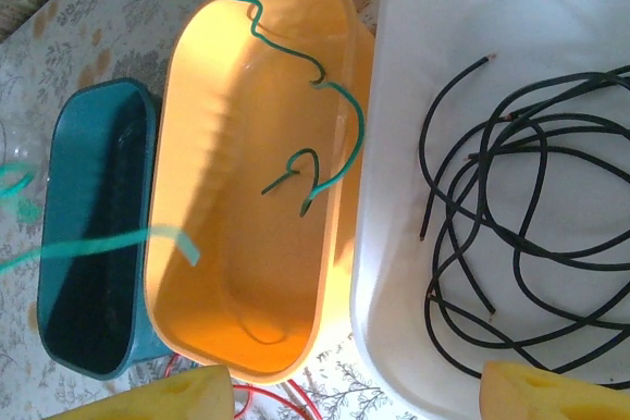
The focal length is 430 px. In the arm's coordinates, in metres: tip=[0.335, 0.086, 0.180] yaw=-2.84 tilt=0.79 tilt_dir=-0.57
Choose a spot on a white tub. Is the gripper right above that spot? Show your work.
White tub: pixel (385, 287)
Where the gripper would land: (516, 320)
Offset right in the picture ~ -0.058 m
Offset up in the picture ~ 0.019 m
Picture right, in the arm's axes = (cos(yaw), sin(yaw)) = (cos(-2.84), sin(-2.84)) = (-0.955, -0.297)
Picture up, in the arm's axes = (-sin(yaw), cos(yaw)) = (0.297, -0.955)
Move = offset right * picture right + offset up * picture up = -0.058 * (-0.955, -0.297) + 0.019 * (0.297, -0.955) = (0.061, -0.001) m
New position = tip + move = (0.335, 0.086) + (0.061, -0.001) = (0.396, 0.085) m
Distance to move = sqrt(0.061**2 + (-0.001)**2) = 0.061 m
Lined up (within 0.02 m)? 0.061 >= 0.02, so no
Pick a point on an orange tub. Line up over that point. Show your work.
Orange tub: pixel (218, 93)
Where the gripper would land: (516, 320)
Offset right in the picture ~ -0.207 m
Offset up in the picture ~ 0.171 m
Picture right, in the arm's axes = (cos(yaw), sin(yaw)) = (cos(-2.84), sin(-2.84)) = (-0.955, -0.297)
Picture up, in the arm's axes = (-sin(yaw), cos(yaw)) = (0.297, -0.955)
Move = offset right * picture right + offset up * picture up = -0.207 * (-0.955, -0.297) + 0.171 * (0.297, -0.955) = (0.248, -0.102) m
New position = tip + move = (0.335, 0.086) + (0.248, -0.102) = (0.583, -0.016) m
Distance to move = sqrt(0.248**2 + (-0.102)**2) = 0.268 m
Lined up before the move (within 0.02 m)? 0.268 >= 0.02, so no
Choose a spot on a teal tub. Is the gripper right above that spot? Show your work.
Teal tub: pixel (65, 180)
Where the gripper would land: (516, 320)
Offset right in the picture ~ -0.393 m
Offset up in the picture ~ 0.123 m
Picture right, in the arm's axes = (cos(yaw), sin(yaw)) = (cos(-2.84), sin(-2.84)) = (-0.955, -0.297)
Picture up, in the arm's axes = (-sin(yaw), cos(yaw)) = (0.297, -0.955)
Move = offset right * picture right + offset up * picture up = -0.393 * (-0.955, -0.297) + 0.123 * (0.297, -0.955) = (0.412, -0.001) m
New position = tip + move = (0.335, 0.086) + (0.412, -0.001) = (0.747, 0.085) m
Distance to move = sqrt(0.412**2 + (-0.001)**2) = 0.412 m
Lined up (within 0.02 m)? 0.412 >= 0.02, so no
